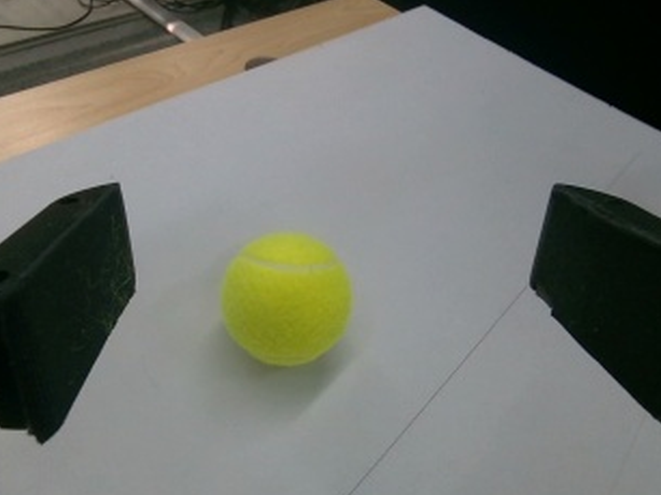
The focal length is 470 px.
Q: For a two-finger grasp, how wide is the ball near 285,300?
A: 62 mm
